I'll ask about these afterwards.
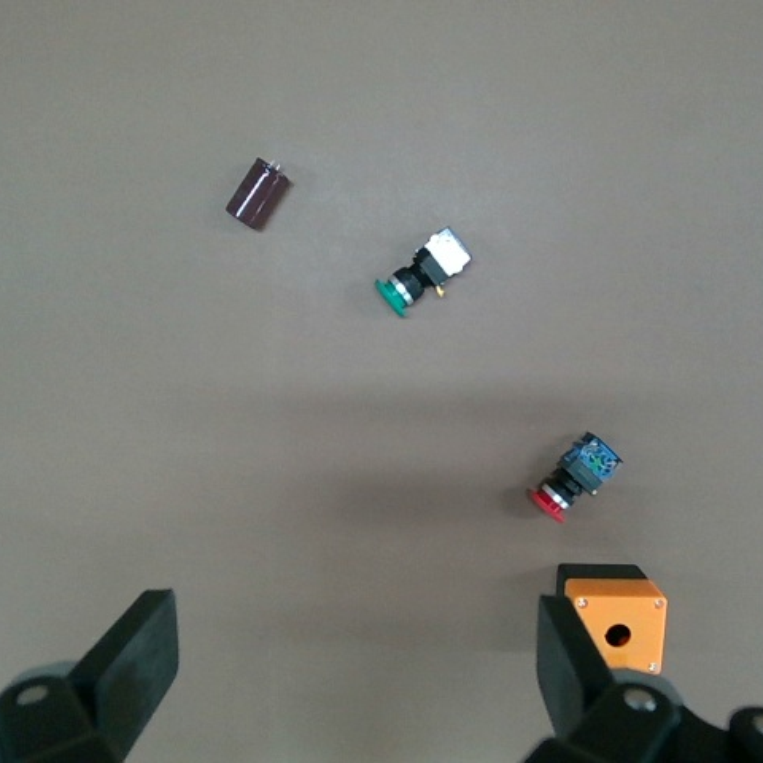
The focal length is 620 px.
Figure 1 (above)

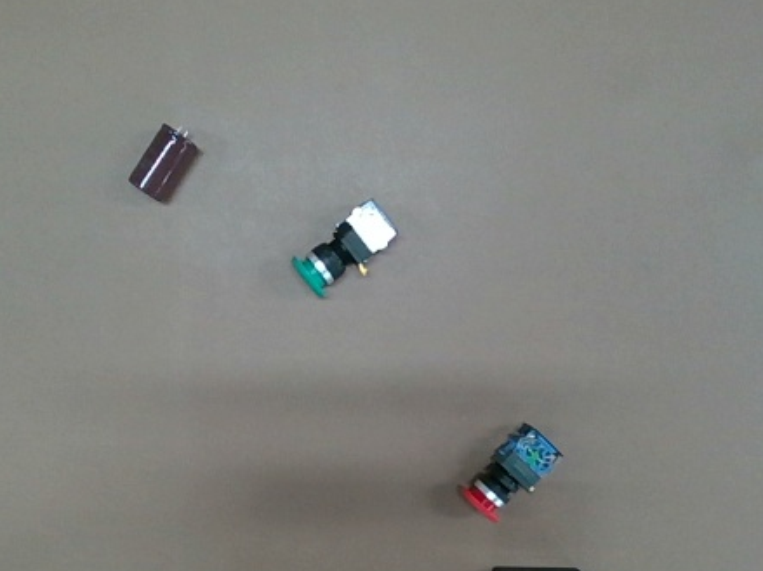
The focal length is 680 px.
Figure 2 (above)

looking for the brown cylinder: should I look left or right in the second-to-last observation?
left
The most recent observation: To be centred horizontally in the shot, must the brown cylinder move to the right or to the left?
right
